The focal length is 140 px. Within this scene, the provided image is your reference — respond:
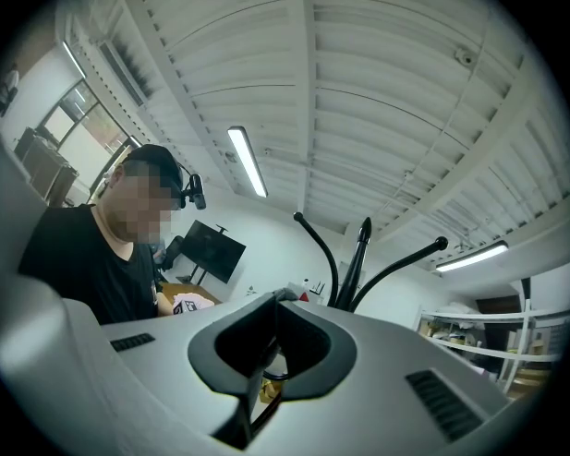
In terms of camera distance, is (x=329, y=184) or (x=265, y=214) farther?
(x=265, y=214)

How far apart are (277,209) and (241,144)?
1.715 m

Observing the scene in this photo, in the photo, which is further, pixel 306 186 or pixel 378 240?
pixel 378 240

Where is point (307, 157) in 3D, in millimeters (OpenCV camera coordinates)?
(243, -757, 1392)

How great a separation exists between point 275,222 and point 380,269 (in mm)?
2089

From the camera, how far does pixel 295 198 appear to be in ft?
8.404

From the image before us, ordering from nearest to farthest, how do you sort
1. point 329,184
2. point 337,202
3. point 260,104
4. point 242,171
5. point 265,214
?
point 260,104
point 329,184
point 337,202
point 242,171
point 265,214

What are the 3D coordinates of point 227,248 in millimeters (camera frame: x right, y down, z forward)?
(-950, 350, 2197)

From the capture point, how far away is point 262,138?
1.589m

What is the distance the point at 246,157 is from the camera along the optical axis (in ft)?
4.628

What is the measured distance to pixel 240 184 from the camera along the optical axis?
2.963 m

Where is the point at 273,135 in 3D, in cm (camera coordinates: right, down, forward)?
(-12.5, -112.4, 149.2)

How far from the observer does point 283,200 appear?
9.314ft

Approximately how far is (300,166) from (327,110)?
24.82 inches

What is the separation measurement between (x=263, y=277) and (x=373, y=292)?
1.876 m

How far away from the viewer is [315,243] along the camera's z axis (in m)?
2.535

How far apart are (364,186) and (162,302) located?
1924 millimetres

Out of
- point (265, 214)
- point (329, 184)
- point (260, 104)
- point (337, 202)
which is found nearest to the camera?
point (260, 104)

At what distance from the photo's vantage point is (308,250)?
249.8cm

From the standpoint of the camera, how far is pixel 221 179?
315.0 centimetres

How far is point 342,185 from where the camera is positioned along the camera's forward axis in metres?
1.762

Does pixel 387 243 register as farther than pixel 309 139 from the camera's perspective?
Yes

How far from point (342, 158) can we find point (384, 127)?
21.87 inches
